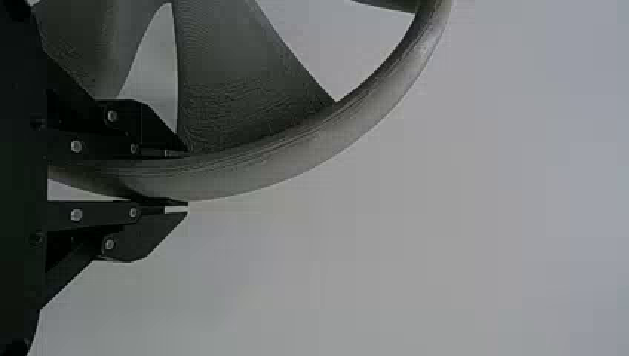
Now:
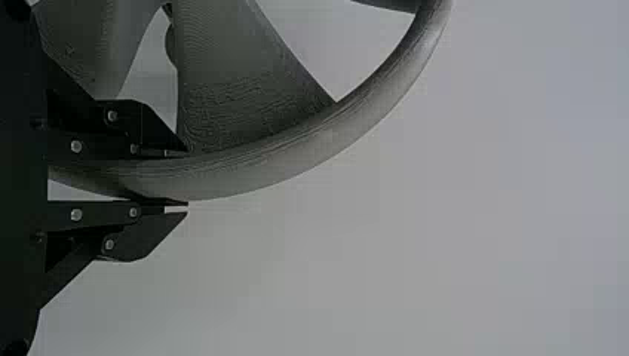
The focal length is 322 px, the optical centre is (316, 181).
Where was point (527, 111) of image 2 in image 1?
[510, 146]
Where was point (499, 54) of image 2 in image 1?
[486, 92]
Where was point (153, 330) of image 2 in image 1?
[162, 332]
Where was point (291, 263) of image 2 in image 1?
[289, 277]
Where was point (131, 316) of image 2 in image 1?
[142, 319]
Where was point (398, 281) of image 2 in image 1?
[385, 297]
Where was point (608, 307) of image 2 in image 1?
[576, 329]
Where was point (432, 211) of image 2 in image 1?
[419, 234]
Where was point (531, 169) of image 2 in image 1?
[512, 200]
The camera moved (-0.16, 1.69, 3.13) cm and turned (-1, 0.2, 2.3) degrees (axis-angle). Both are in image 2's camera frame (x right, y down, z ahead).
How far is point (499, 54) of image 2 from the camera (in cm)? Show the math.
Same point in image 1: (486, 92)
Lens distortion: small
Corrected for the turn = (486, 92) rotated by (1, -0.2, -2.3) degrees = (482, 79)
Disparity in y = 79 − 54 = 25 px
Pixels from centre = 79 − 181 = -102 px
Depth = (focal length × move down − pixels from centre × move ahead) / disparity = (322 × 1.69 − (-102) × 3.13) / 25 = (544.18 − (-319.26)) / 25 = 863.44 / 25 = 34.5 cm
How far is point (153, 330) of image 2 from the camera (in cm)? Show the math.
Same point in image 1: (162, 332)
Lens distortion: small
Corrected for the turn = (162, 332) rotated by (1, -0.2, -2.3) degrees = (168, 331)
Disparity in x = 168 − 153 = 15 px
Pixels from centre = 168 − 316 = -148 px
Depth = (focal length × move right − pixels from centre × move ahead) / disparity = (322 × (-0.16) − (-148) × 3.13) / 15 = (-51.52 − (-463.24)) / 15 = 411.72 / 15 = 27.4 cm
